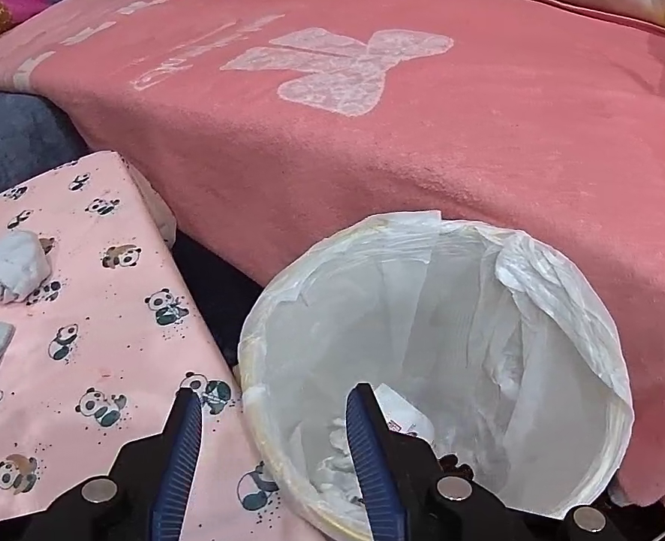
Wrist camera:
Estimate the distance between the camera and the spot at (x=480, y=264). [cm] Tell me briefly.
Answer: Looks like 35.2 cm.
How distant is the spot at (x=408, y=37) from the spot at (x=480, y=264), in cm? Tell me briefly.
Answer: ~37.5 cm
I need the actual distance from the spot at (x=95, y=222) to the spot at (x=539, y=237), not the on-screen one. [cm] Tell me briefly.
Answer: I'd say 38.5 cm.
Quick one: depth of the spot at (x=408, y=37), in cm? Tell me briefly.
Answer: Estimated at 56.8 cm.
